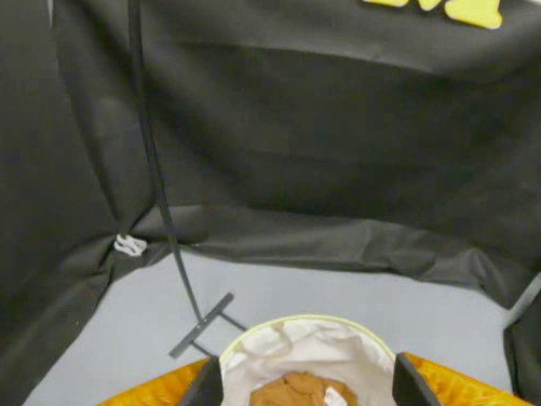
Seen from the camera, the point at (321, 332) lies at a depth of 59.6 cm.
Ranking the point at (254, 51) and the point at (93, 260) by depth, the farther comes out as the point at (93, 260).
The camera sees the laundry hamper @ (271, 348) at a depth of 63.4 cm.
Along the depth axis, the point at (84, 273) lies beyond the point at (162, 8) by 46.6 cm.
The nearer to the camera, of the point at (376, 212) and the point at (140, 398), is the point at (140, 398).
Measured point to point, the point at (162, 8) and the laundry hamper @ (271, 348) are 86.5 cm apart.
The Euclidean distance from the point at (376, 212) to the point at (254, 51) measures 63.2 cm.
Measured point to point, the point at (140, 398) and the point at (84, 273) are 122.1 cm apart.
